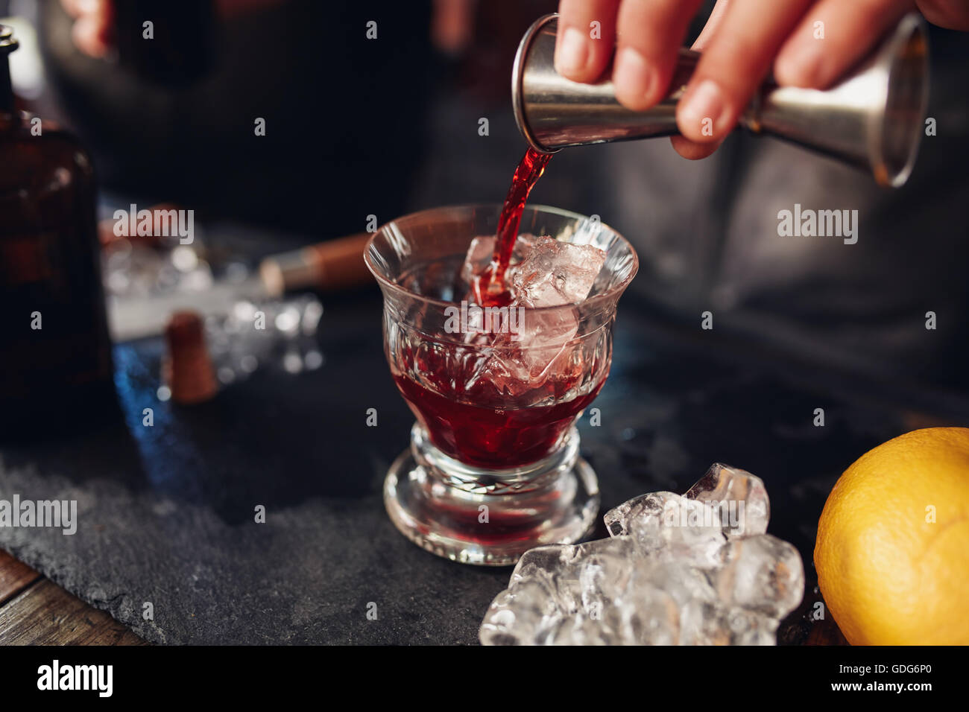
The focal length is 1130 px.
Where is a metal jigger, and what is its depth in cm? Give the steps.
Location: (776, 109)
Opposite edges: (512, 98), (924, 109)
Size in pixels = sqrt((924 - 512)**2 + (109 - 98)**2) = 412 px
Real size ~ 9.9 cm
Distance = focal length * real size / size in pixels = 1130 * 9.9 / 412 = 27.2 cm
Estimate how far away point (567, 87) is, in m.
0.288
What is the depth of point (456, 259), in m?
0.363
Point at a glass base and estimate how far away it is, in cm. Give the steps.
Location: (490, 503)
Opposite edges: (384, 501), (597, 505)
Size in pixels = sqrt((597 - 384)**2 + (505 - 501)**2) = 213 px
Real size ~ 6.6 cm
Distance = focal length * real size / size in pixels = 1130 * 6.6 / 213 = 35.0 cm
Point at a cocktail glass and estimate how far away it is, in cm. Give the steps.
Location: (493, 389)
Opposite edges: (487, 205), (498, 563)
Size in pixels = sqrt((498 - 487)**2 + (563 - 205)**2) = 358 px
Real size ~ 10.8 cm
Distance = focal length * real size / size in pixels = 1130 * 10.8 / 358 = 34.1 cm
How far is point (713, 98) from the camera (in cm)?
27.5
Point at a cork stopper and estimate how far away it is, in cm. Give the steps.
Location: (188, 360)
Opposite edges: (181, 312), (194, 402)
Size in pixels = sqrt((194 - 181)**2 + (402 - 312)**2) = 91 px
Real size ~ 3.3 cm
Distance = focal length * real size / size in pixels = 1130 * 3.3 / 91 = 41.0 cm
